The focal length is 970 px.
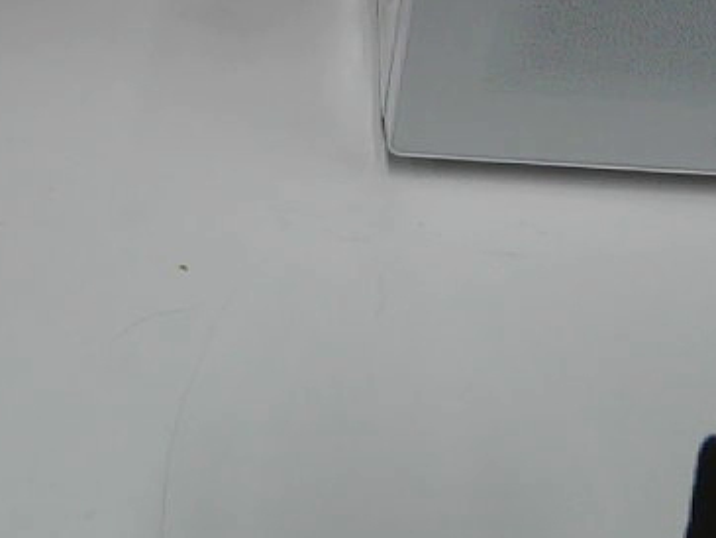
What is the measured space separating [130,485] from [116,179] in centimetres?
19.5

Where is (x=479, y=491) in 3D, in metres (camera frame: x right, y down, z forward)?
(0.051, 0.094, 0.411)

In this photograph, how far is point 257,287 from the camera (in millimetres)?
482

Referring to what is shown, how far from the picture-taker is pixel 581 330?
47.6 cm

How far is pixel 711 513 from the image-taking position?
11.8 centimetres

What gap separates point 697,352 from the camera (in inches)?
18.60

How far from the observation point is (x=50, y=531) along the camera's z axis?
1.260 ft

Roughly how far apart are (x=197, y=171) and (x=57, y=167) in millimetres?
77

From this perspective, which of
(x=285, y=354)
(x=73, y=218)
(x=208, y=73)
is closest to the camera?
(x=285, y=354)

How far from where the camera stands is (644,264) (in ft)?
1.676

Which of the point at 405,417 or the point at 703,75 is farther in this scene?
the point at 703,75

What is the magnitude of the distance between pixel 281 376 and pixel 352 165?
0.506 ft

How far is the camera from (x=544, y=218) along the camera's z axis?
0.529 metres

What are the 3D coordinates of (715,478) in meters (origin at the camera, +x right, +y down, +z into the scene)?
(0.042, 0.025, 0.116)

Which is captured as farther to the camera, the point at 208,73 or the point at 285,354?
the point at 208,73

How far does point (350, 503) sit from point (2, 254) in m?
0.223

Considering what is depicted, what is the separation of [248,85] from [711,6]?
0.265m

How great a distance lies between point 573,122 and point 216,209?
0.640 feet

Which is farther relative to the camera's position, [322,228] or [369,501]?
[322,228]

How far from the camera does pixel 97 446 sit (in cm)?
41.2

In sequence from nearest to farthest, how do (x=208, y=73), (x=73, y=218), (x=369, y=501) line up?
(x=369, y=501) → (x=73, y=218) → (x=208, y=73)

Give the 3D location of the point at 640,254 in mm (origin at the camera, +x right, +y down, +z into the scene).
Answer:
(147, -7, 515)

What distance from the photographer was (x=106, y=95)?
58.3 cm
